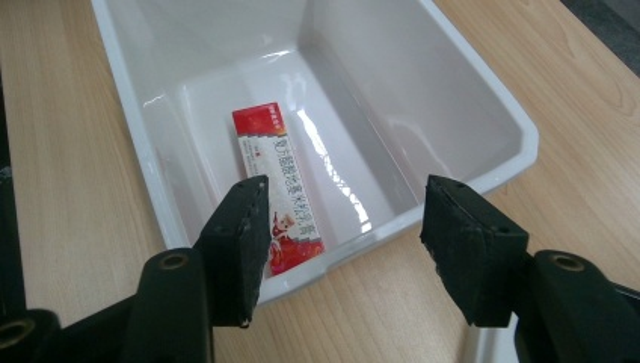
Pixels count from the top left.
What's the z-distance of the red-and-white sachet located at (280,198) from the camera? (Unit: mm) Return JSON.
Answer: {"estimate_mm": 247}
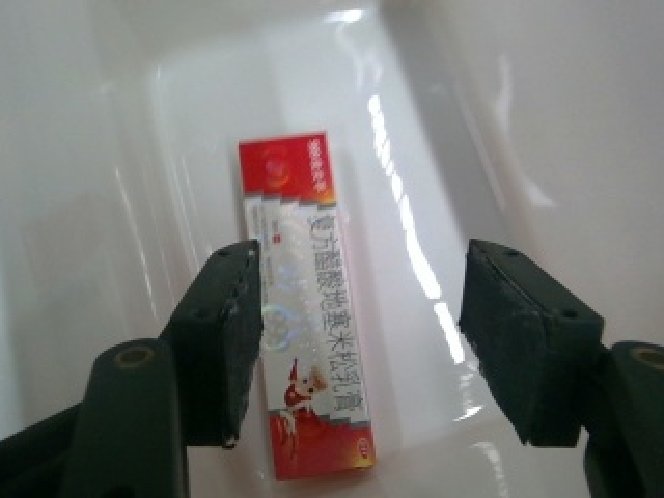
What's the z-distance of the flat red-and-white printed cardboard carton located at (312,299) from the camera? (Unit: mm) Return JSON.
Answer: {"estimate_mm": 187}
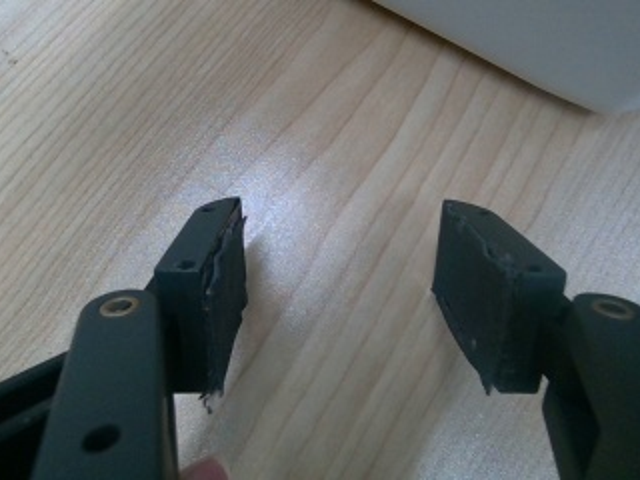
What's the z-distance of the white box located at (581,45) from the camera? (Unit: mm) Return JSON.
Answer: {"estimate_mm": 108}
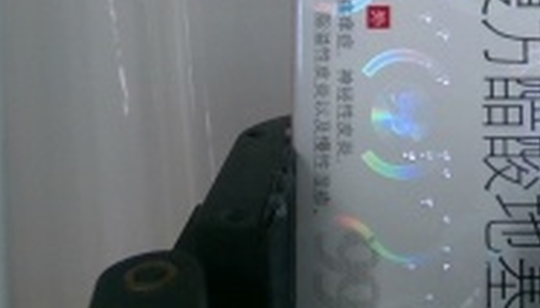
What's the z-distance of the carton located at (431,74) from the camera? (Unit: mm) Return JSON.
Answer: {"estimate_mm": 85}
